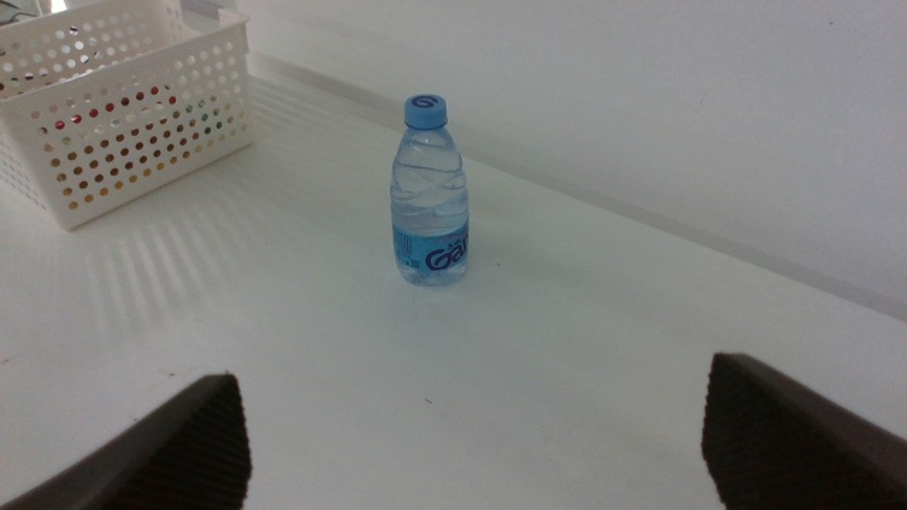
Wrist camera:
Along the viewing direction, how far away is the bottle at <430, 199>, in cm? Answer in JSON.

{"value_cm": 51.1}

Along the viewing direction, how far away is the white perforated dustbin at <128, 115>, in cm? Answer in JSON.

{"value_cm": 62.6}

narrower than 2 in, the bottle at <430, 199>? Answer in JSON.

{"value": false}

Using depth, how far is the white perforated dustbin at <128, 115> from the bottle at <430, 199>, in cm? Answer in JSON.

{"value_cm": 33.1}

